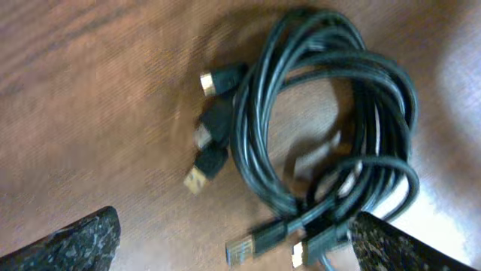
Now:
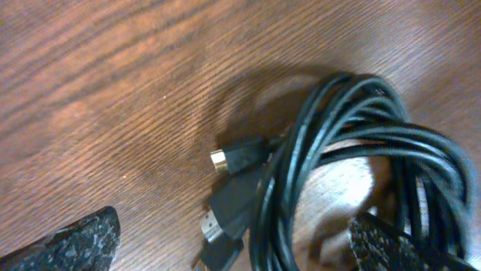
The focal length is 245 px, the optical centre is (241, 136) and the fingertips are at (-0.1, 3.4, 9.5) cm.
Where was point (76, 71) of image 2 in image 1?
[86, 6]
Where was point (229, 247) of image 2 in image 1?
[217, 154]
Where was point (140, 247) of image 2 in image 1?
[142, 157]
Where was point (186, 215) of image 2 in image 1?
[181, 131]
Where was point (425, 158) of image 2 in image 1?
[375, 80]
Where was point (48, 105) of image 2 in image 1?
[64, 34]
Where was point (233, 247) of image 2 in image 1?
[219, 155]
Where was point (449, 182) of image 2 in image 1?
[395, 100]
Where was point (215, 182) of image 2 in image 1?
[204, 104]
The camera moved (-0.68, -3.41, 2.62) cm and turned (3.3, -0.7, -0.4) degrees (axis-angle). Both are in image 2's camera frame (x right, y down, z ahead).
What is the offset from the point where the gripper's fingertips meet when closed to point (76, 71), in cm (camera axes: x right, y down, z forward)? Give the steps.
Same point in image 1: (86, 6)
Lens distortion: small
Without the rotation = (86, 6) rotated by (-3.3, 0.7, 0.4) degrees = (95, 23)
Shift in y = 23 - 71 = -48 px
Pixels from centre = 23 - 136 = -113 px
Depth = (focal length × move down - pixels from centre × move ahead) / shift = (245 × (-3.41) - (-113) × 2.62) / (-48) = (-835.45 - (-296.06)) / (-48) = -539.39 / (-48) = 11.2 cm
Right of the camera = (x - centre x) × depth / focal length = (76 - 241) × 11.2 / 245 = -7.5 cm
Down from the camera = (y - centre y) × depth / focal length = (71 - 136) × 11.2 / 245 = -3.0 cm
Offset = (right, down, depth) - fingertips = (-7.5, -3.0, 11.2) - (-0.1, 3.4, 9.5) = (-7.4, -6.4, 1.7) cm
Is that point where the fingertips would close? no
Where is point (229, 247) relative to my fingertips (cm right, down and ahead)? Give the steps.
Same point in image 1: (217, 154)
Lens distortion: small
Without the rotation = (217, 154) rotated by (-3.3, 0.7, 0.4) degrees = (220, 168)
Shift in y = 168 - 247 = -79 px
Pixels from centre = 168 - 136 = 32 px
Depth = (focal length × move down - pixels from centre × move ahead) / shift = (245 × (-3.41) - 32 × 2.62) / (-79) = (-835.45 - 83.84) / (-79) = -919.29 / (-79) = 11.6 cm
Right of the camera = (x - centre x) × depth / focal length = (229 - 241) × 11.6 / 245 = -0.6 cm
Down from the camera = (y - centre y) × depth / focal length = (247 - 136) × 11.6 / 245 = 5.3 cm
Offset = (right, down, depth) - fingertips = (-0.6, 5.3, 11.6) - (-0.1, 3.4, 9.5) = (-0.5, 1.9, 2.1) cm
Is that point where the fingertips would close? no
